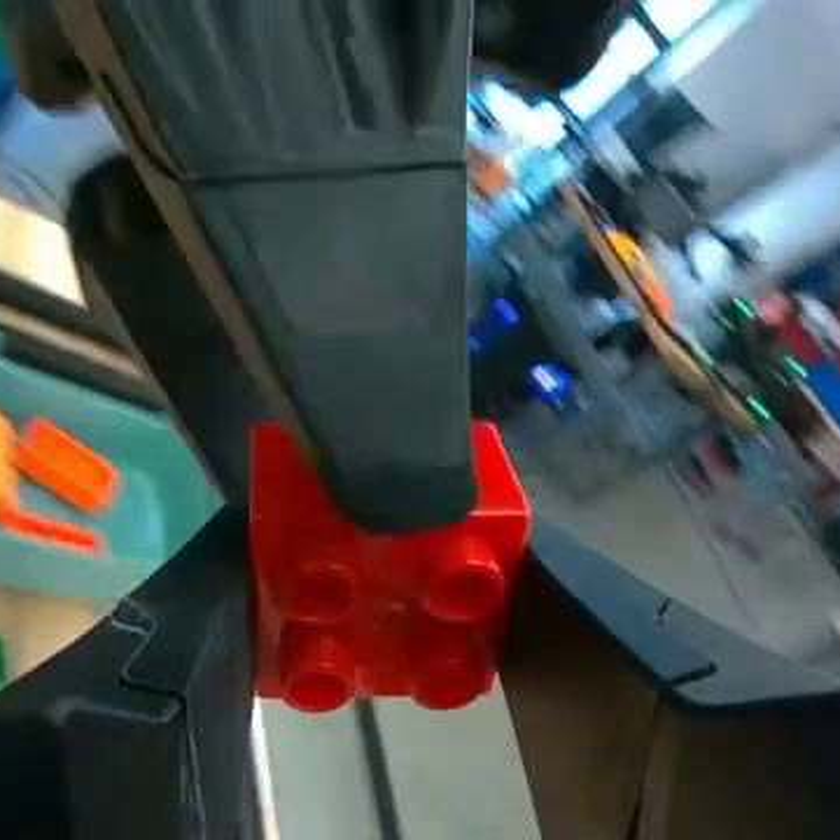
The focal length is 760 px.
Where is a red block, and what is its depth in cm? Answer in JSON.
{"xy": [383, 568], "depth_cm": 8.7}
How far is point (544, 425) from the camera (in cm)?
338.1
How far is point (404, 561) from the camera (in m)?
0.086
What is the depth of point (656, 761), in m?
0.062
